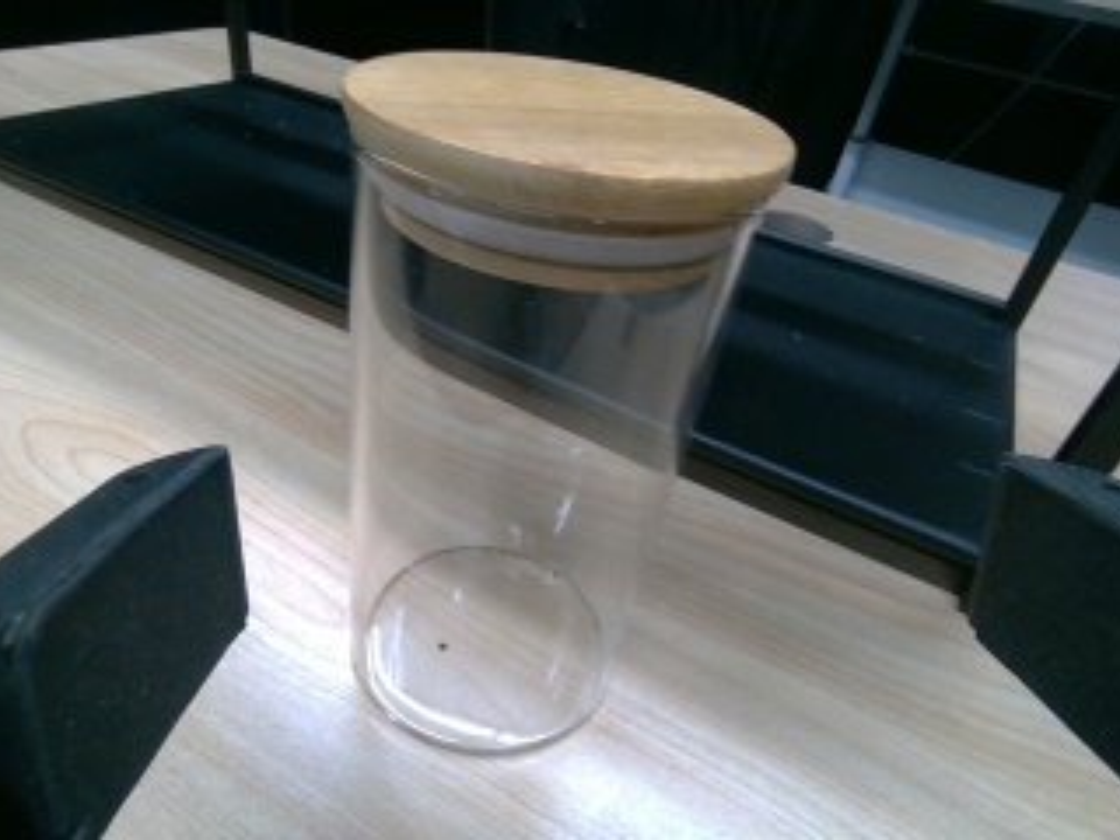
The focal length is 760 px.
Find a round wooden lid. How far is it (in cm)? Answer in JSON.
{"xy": [568, 138], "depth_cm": 9.8}
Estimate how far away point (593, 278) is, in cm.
10.0
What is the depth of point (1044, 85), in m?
1.646
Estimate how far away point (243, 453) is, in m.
0.232
